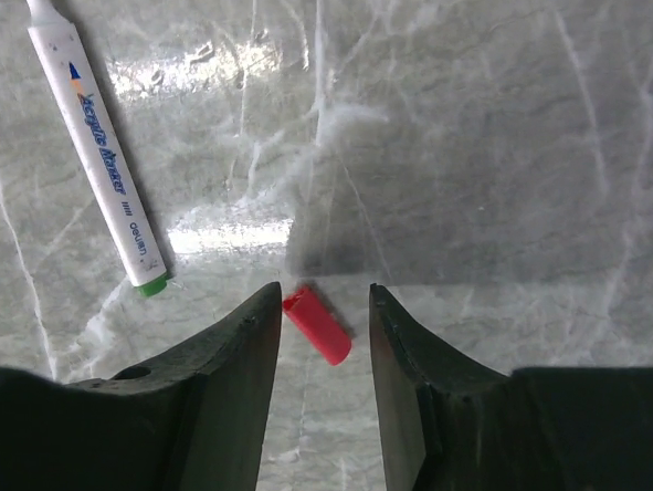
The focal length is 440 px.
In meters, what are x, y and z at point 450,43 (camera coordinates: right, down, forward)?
(0.035, -0.057, 0.120)

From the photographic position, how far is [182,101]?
0.454 ft

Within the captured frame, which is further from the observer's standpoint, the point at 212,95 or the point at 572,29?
the point at 212,95

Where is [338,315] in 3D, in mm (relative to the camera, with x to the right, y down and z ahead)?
(5, 27, 167)

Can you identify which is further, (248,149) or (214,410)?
(248,149)

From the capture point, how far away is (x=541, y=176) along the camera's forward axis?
133 mm

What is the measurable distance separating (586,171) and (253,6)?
111mm

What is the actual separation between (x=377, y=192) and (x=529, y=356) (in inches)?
3.45

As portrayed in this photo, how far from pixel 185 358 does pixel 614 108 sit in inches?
5.17

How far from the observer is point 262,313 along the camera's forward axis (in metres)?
0.116

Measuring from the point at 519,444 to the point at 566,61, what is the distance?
11.9 centimetres

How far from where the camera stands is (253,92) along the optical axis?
134mm

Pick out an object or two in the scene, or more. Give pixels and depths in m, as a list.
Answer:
- slanted red plastic cap (318,325): 0.162 m

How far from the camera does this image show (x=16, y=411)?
0.035 metres

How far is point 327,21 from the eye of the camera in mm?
122

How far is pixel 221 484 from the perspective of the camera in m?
0.081

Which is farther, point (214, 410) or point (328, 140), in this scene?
point (328, 140)

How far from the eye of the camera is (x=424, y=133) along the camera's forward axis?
132 millimetres
